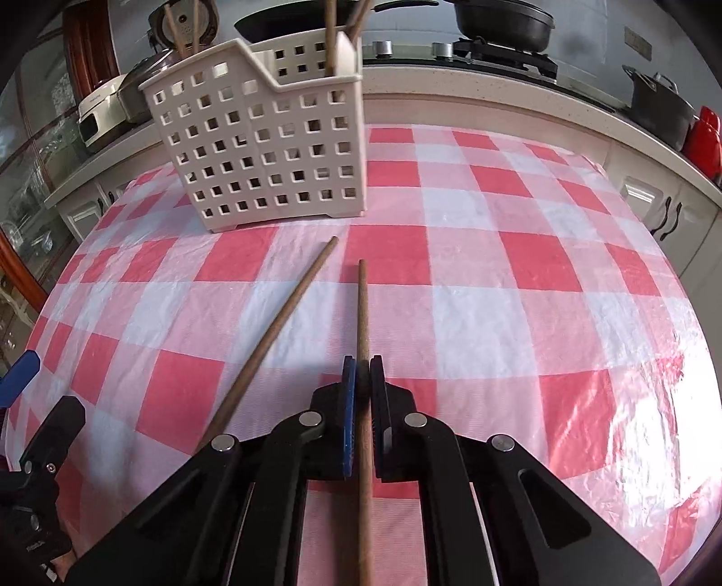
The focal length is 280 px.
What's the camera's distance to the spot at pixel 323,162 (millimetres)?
roughly 170 mm
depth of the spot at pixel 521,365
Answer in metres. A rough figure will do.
roughly 0.13 m
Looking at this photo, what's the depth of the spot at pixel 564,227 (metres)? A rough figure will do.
roughly 0.19 m
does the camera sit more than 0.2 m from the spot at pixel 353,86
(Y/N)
N
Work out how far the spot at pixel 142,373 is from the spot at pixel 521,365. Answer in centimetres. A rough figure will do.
roughly 23 cm
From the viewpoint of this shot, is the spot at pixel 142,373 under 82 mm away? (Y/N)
N
